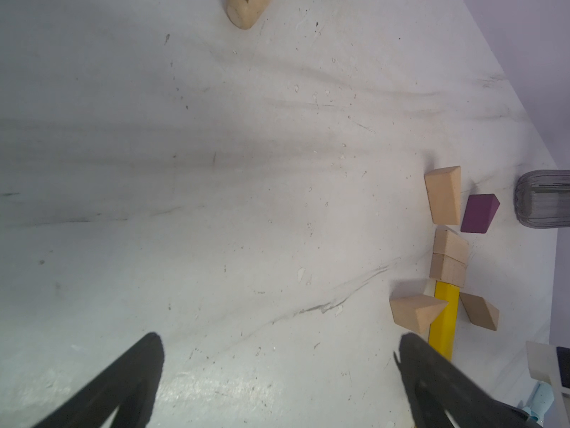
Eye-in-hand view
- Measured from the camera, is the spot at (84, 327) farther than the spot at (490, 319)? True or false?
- false
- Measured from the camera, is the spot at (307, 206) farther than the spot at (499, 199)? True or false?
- false
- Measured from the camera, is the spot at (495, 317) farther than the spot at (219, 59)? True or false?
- true
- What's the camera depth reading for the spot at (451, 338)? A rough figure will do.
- around 30 centimeters
